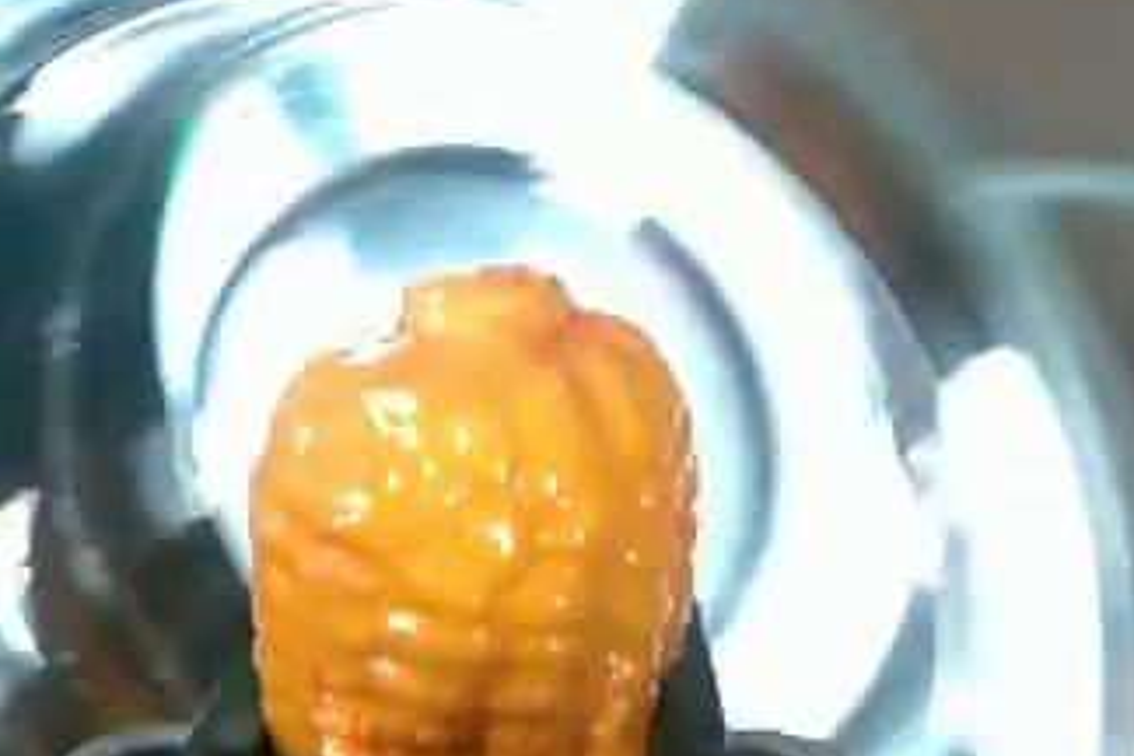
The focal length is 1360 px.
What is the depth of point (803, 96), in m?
0.160
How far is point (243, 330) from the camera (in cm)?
25.3
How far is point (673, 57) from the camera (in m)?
0.159
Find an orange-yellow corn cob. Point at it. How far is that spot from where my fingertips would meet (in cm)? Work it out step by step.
Where the fingertips would meet: at (486, 655), depth ≈ 15.6 cm
Orange-yellow corn cob: at (470, 547), depth ≈ 11.1 cm
Ahead = object depth − fingertip depth = 11.1 − 15.6 = -4.5 cm
Right of the fingertips ≈ 0.1 cm
Down from the fingertips ≈ -2.5 cm
Straight-line distance = √(ahead² + right² + down²) = √((-4.5)² + 0.1² + (-2.5)²) = 5.1 cm
